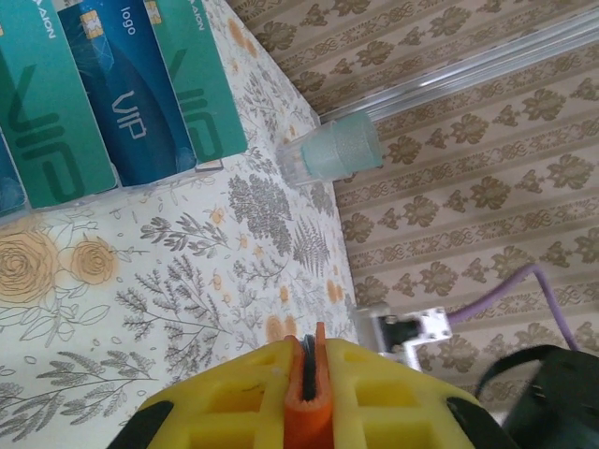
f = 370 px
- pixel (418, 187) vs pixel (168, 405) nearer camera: Pixel (168, 405).
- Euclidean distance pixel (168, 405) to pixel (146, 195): 23.3cm.
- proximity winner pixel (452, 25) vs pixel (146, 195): Pixel (146, 195).
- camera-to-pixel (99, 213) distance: 22.7cm.
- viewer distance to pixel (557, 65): 69.5cm.
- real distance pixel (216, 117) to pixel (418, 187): 64.2cm.
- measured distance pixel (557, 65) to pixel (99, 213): 83.1cm.
